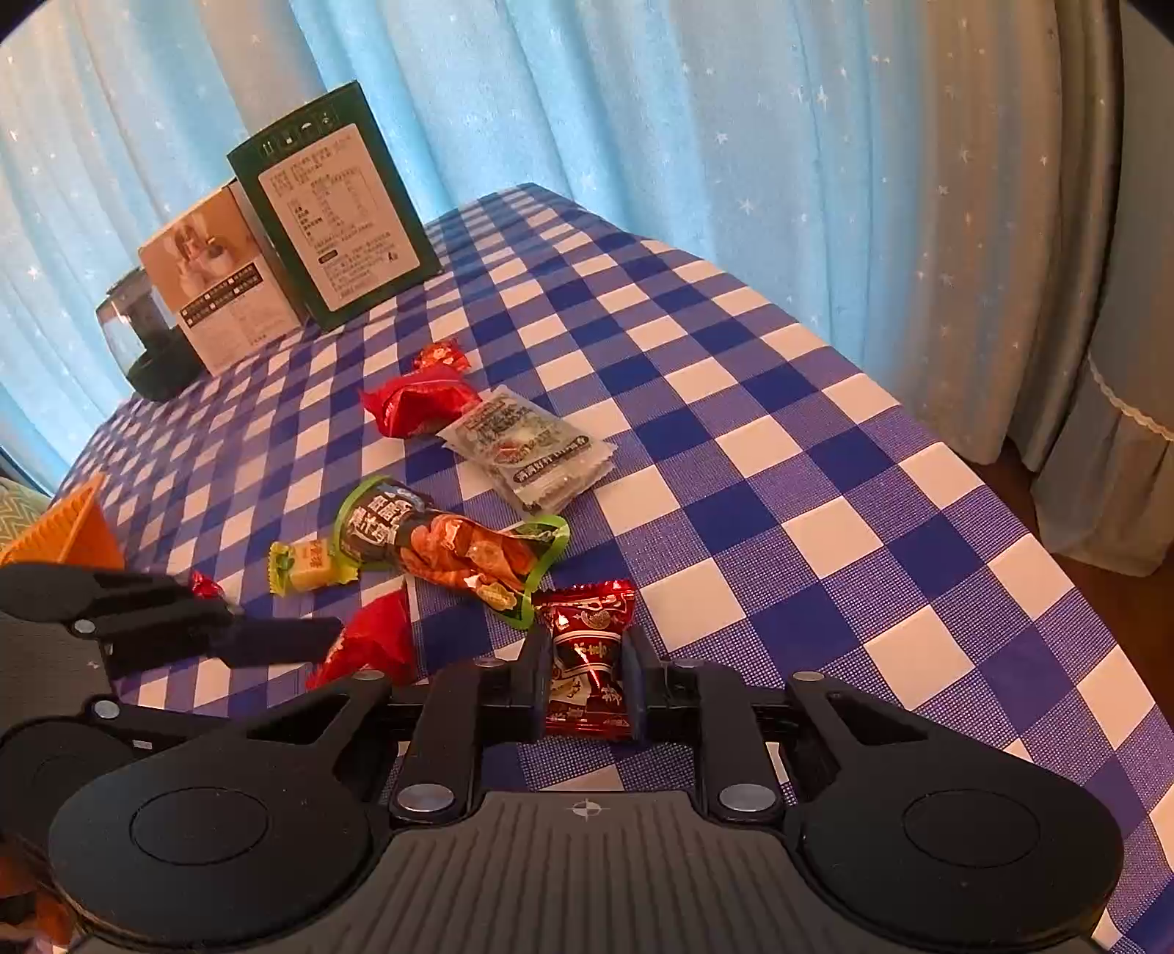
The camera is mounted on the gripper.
Someone wants to drag the green-edged snack pouch seen at column 456, row 547 to the white box seen at column 221, row 287. Do they drag it right or left in the picture? Answer in JSON.
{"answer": "left"}
Would a person carrying the green box seen at column 334, row 213 over to the dark red candy packet seen at column 589, row 661 have to move it toward the right or the left side of the photo? Answer in JSON.
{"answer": "right"}
With the dark jar seen at column 140, row 338 as the fixed target, is the dark red candy packet seen at column 589, row 661 moved down or up in the image? Answer in JSON.
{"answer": "up"}
In image coordinates, is the dark jar seen at column 140, row 338 located right or left of the green-edged snack pouch seen at column 456, row 547? Answer in JSON.
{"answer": "left"}
For reaching the red wrapped snack seen at column 419, row 401, does the green box seen at column 334, row 213 go up or down in the picture? Answer in JSON.
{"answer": "down"}
depth check: moving the grey sachet seen at column 529, row 448 to the white box seen at column 221, row 287, does it go closer to the camera or farther from it? Answer in JSON.
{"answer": "farther"}
